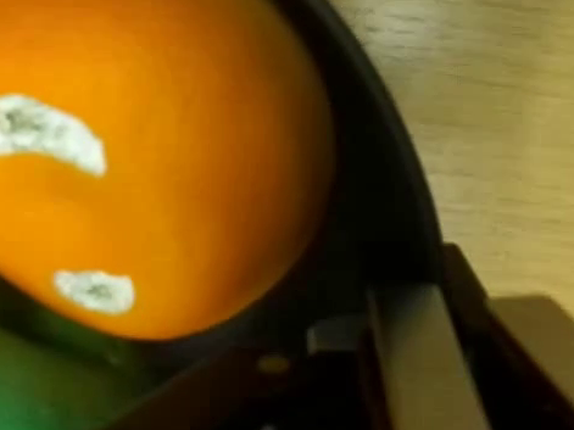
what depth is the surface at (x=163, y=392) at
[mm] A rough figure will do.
About 112 mm.

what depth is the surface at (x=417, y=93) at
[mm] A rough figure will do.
About 224 mm.

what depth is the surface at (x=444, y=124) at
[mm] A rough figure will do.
About 227 mm.

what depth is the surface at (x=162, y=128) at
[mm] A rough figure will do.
About 126 mm.

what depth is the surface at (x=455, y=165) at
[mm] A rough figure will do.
About 231 mm.

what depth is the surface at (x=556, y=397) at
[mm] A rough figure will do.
About 108 mm.

